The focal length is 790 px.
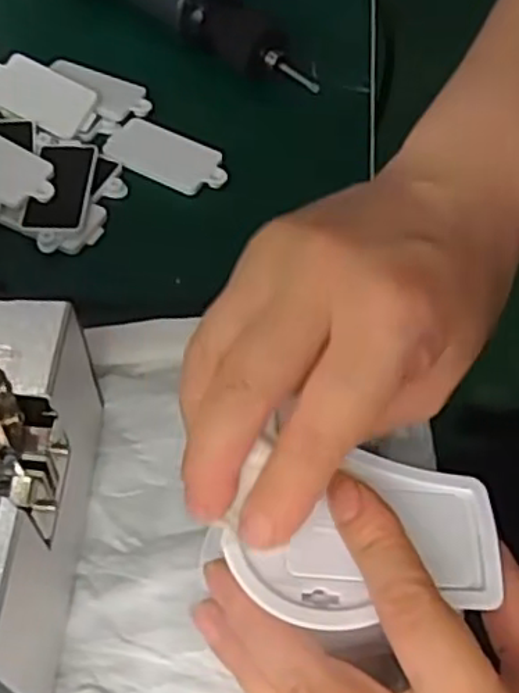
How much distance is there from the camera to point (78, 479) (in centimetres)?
31.5

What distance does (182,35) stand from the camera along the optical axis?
450 mm

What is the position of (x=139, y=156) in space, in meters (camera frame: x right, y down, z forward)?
(-0.065, -0.103, 0.422)

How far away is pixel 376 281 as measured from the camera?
0.717ft

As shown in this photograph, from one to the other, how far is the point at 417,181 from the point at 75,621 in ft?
0.645

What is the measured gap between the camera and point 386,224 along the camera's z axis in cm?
23.8

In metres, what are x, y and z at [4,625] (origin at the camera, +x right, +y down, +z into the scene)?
(-0.093, 0.101, 0.280)

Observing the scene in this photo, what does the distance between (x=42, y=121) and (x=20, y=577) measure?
0.831 feet

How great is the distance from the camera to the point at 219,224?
0.397 metres

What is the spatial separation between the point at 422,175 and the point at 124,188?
0.195m

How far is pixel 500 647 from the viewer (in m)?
0.257

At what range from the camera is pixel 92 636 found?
0.932ft

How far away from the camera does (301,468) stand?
227mm

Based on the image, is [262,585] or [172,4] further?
[172,4]

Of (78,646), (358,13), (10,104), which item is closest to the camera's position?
(78,646)

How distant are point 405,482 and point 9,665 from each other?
153mm

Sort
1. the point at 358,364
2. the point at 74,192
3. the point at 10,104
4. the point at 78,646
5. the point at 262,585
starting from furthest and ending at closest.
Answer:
the point at 10,104
the point at 74,192
the point at 78,646
the point at 262,585
the point at 358,364

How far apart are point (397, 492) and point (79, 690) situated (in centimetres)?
13.1

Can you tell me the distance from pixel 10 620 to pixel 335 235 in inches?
7.11

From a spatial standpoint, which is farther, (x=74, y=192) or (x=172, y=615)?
(x=74, y=192)

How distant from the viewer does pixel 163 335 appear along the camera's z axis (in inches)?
13.58

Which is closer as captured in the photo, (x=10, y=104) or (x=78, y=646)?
(x=78, y=646)

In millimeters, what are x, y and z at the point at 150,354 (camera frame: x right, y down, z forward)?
(-48, 4, 344)
